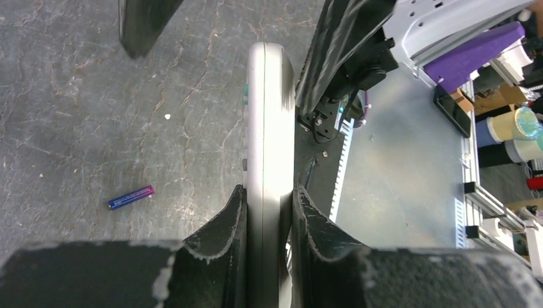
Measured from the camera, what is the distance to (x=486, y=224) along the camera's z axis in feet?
2.27

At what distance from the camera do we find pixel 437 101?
2.373 ft

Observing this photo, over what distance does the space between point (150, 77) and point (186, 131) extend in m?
0.08

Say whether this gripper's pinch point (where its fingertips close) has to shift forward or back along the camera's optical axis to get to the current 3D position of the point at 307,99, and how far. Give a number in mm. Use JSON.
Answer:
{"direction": "back", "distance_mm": 40}

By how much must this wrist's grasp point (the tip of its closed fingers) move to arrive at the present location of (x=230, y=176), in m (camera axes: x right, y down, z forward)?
(-0.057, 0.010, 0.209)

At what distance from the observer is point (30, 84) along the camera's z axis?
0.27 m

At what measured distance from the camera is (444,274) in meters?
0.03

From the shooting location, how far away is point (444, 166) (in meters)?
0.67

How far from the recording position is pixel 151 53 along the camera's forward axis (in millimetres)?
348

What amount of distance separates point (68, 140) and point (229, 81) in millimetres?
211

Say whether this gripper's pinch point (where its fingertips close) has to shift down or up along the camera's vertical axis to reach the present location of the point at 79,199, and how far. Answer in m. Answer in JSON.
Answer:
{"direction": "down", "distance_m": 0.025}

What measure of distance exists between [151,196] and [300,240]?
0.27 m

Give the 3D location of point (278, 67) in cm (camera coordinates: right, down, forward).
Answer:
(0.1, -3.6, 11.3)

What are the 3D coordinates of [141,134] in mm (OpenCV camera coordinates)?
(-154, -22, 314)

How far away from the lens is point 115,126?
0.990 feet

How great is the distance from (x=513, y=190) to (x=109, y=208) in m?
4.13

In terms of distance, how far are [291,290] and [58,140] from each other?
27.7cm

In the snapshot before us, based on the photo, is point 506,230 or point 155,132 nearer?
point 155,132

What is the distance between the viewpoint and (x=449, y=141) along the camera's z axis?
71.6cm

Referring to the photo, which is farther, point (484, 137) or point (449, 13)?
point (484, 137)

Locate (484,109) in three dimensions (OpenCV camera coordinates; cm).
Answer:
(190.5, -40.8, 249.2)

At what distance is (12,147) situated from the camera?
0.25 meters

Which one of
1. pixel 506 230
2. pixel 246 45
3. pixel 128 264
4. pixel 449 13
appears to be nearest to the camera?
pixel 128 264

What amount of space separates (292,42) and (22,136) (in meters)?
0.41

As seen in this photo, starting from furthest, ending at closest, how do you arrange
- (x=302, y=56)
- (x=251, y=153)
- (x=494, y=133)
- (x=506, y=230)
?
(x=494, y=133)
(x=506, y=230)
(x=302, y=56)
(x=251, y=153)

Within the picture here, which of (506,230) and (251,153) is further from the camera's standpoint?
(506,230)

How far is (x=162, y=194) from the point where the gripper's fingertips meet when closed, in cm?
20.4
